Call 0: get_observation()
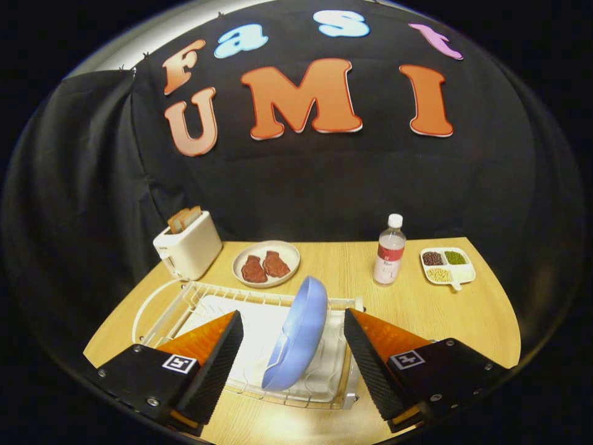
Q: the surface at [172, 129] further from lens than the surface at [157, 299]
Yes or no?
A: yes
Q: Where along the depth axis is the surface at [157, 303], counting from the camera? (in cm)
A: 45.1
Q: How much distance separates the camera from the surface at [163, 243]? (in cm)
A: 47.1
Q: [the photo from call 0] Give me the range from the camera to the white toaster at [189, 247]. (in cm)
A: 50.6
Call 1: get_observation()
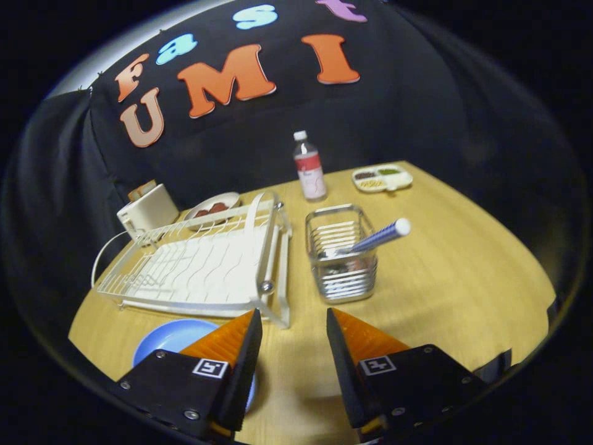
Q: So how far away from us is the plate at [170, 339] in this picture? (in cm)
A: 20.3
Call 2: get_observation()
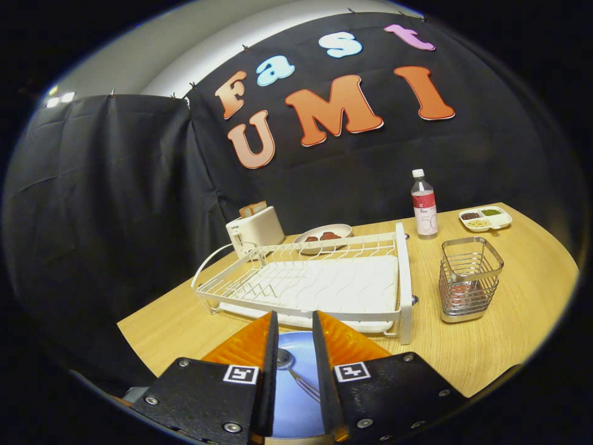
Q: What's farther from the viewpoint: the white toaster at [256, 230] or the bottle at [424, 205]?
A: white toaster
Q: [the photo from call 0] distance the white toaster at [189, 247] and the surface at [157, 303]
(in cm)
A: 23.3
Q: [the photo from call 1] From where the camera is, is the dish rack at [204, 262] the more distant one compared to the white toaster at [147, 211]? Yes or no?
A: no
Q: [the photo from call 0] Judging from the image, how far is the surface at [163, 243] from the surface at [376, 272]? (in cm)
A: 55.8
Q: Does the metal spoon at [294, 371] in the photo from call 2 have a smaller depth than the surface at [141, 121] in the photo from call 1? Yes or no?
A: yes
